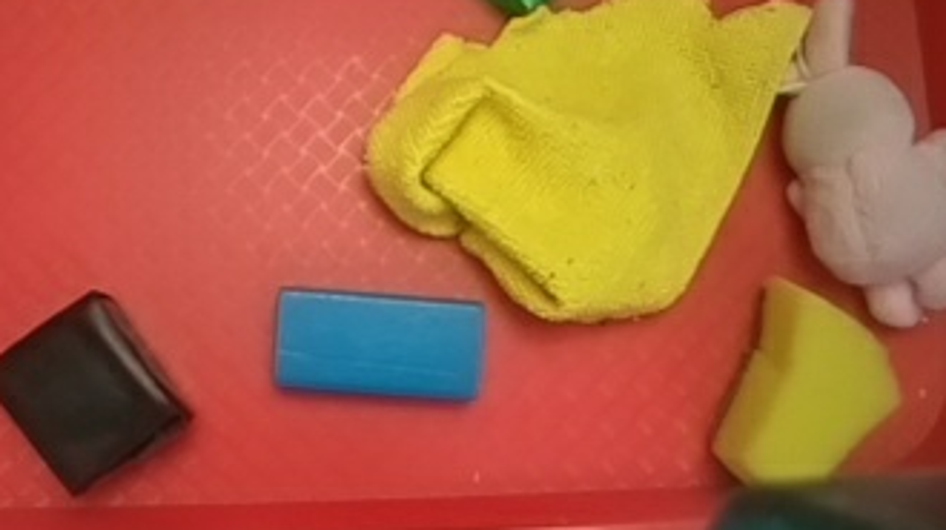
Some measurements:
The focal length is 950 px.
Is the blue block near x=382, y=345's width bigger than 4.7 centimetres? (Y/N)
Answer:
N.
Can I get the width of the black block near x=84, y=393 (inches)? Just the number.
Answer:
1.7
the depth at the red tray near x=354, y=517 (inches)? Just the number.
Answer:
11.4
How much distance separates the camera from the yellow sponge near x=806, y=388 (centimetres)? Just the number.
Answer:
28.5
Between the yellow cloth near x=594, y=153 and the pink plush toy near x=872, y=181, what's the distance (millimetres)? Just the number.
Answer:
89
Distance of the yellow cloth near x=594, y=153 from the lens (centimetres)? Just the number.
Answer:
28.7
